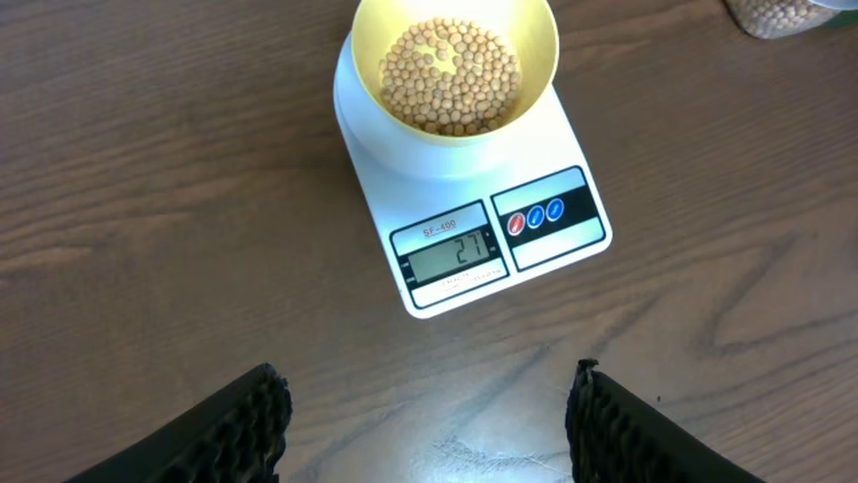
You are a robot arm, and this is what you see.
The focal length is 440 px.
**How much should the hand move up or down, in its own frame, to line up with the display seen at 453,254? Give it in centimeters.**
6.5 cm down

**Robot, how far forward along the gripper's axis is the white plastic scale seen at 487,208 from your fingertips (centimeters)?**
20.5 cm

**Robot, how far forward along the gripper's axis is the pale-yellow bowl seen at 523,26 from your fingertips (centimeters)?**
23.4 cm

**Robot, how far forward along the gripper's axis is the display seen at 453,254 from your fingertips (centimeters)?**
19.0 cm

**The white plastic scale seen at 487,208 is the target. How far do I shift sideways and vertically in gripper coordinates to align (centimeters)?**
3.7 cm right; 3.8 cm down

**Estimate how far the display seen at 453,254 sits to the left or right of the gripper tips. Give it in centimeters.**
1.5 cm right

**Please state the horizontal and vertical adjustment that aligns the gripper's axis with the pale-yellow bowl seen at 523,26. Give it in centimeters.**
5.7 cm right; 7.4 cm up

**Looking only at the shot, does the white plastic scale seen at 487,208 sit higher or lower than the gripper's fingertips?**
higher

